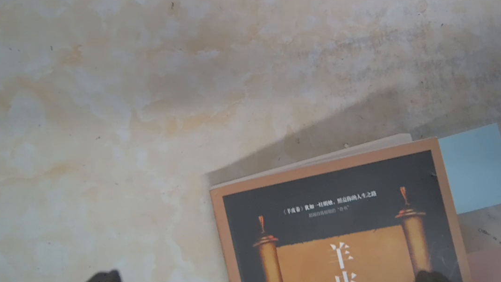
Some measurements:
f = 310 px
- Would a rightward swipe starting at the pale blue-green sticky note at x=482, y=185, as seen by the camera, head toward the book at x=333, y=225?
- No
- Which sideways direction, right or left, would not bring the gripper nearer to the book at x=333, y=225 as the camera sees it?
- Left
